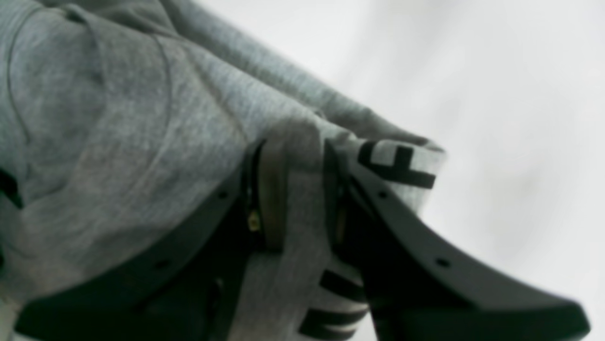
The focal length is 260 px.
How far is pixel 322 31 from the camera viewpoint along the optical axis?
5.40 inches

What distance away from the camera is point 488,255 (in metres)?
0.152
